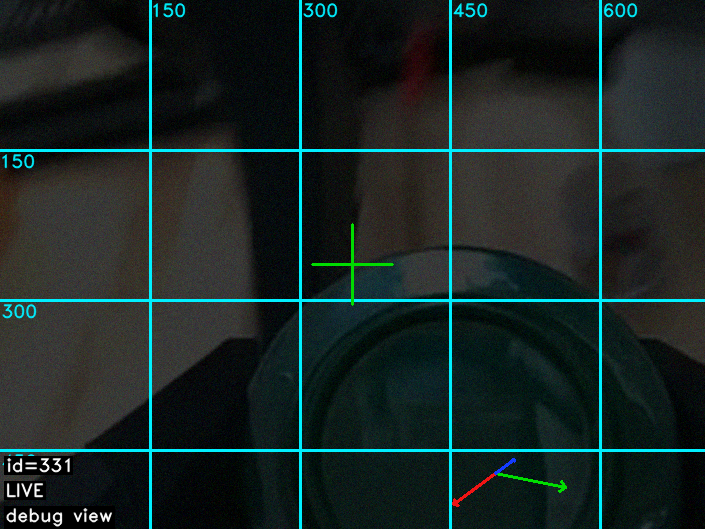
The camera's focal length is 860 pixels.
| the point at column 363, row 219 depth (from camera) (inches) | 18.7 |
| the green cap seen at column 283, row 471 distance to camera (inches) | 3.5 |
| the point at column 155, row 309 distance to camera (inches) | 18.4 |
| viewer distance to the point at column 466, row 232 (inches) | 17.5 |
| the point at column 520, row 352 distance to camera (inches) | 3.6 |
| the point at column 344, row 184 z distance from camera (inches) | 5.9 |
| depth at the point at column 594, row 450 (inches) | 3.4 |
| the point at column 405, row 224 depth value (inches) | 18.2 |
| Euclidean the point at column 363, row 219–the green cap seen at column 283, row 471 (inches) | 15.3 |
